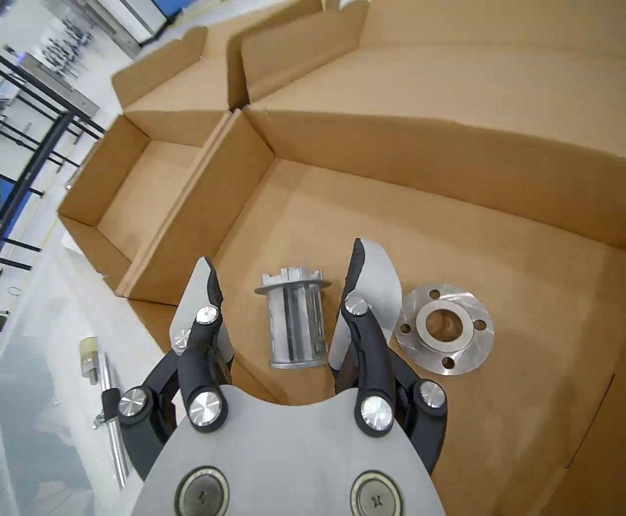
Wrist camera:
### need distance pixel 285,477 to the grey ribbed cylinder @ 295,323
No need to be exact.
11 cm

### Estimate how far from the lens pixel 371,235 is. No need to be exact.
20 cm

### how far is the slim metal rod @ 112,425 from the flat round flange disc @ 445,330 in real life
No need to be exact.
36 cm

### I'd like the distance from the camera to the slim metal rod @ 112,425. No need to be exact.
26 cm

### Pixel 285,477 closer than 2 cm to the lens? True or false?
false

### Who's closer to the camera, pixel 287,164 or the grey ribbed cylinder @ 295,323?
the grey ribbed cylinder @ 295,323

